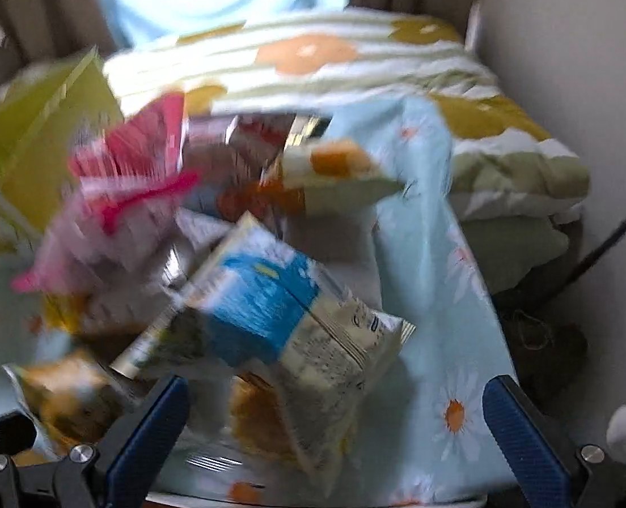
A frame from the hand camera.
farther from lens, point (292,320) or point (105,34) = Point (105,34)
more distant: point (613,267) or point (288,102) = Point (288,102)
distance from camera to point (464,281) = 195 mm
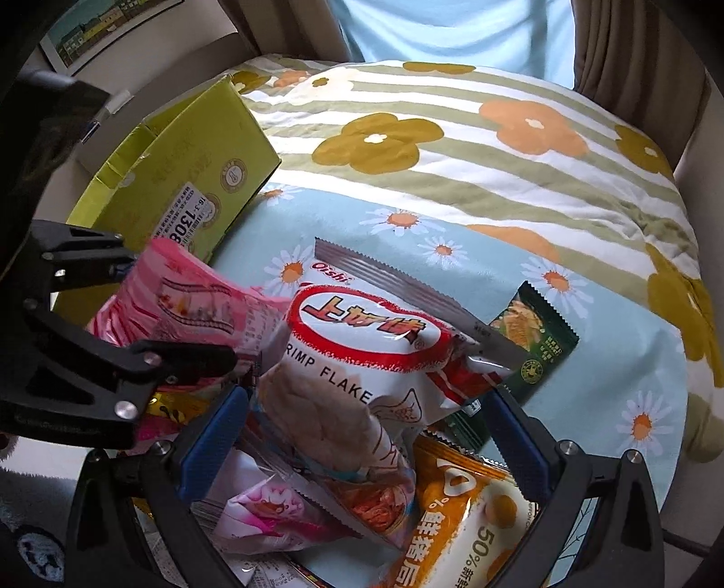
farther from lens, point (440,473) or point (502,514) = Point (440,473)
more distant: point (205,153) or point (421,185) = Point (421,185)
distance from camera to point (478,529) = 74 mm
